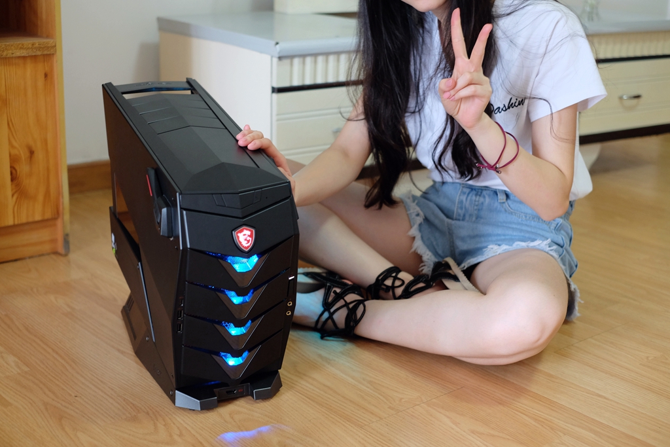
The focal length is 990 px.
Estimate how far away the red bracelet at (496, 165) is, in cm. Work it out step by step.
Edges: (501, 125), (479, 168)
True size ~ 7.1 cm
Size in the image = sqrt((501 - 479)**2 + (168 - 125)**2) = 48 px
Distance from the camera = focal length * true size / size in the image = 990 * 7.1 / 48 = 146.4 cm
